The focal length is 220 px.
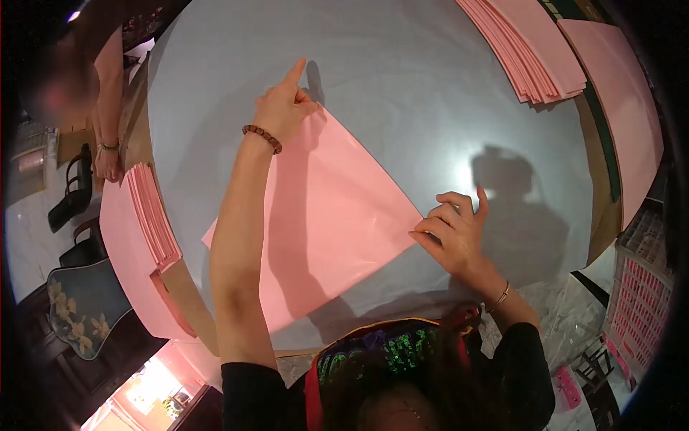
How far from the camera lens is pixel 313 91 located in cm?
28.6

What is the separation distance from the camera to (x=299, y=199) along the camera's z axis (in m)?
0.328

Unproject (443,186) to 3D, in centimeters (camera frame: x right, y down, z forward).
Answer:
(13.6, -4.3, 28.1)

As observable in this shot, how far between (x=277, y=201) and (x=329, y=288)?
163 millimetres

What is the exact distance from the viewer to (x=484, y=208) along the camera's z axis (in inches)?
10.55

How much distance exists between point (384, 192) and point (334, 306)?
0.214 m

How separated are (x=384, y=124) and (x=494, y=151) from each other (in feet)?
0.534

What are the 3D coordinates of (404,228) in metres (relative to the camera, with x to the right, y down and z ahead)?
(0.085, 0.014, 0.309)

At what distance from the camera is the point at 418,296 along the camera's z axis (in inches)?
13.14

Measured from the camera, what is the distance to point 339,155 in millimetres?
299

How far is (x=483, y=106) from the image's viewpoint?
238mm

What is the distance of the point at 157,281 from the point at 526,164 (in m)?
0.973

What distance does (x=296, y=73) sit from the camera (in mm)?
240

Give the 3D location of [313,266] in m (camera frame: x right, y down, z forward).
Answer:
(-0.050, 0.077, 0.350)

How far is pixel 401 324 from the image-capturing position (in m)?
0.259

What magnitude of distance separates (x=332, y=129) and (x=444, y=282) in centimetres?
28.7

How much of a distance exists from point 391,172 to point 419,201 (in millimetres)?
56

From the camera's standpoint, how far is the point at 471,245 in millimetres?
255
